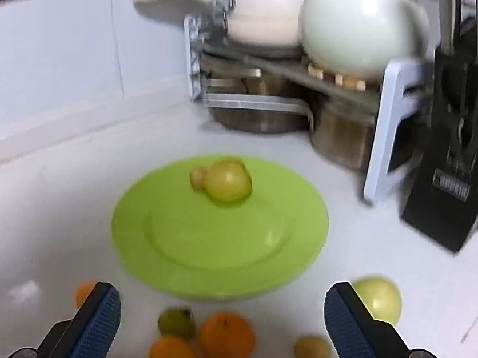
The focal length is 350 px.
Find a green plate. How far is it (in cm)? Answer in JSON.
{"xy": [275, 255], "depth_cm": 31.4}
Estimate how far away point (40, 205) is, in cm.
40.0
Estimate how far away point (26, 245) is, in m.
0.342
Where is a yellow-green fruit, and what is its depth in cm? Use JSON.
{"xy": [381, 293], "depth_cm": 23.2}
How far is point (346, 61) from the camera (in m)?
0.334
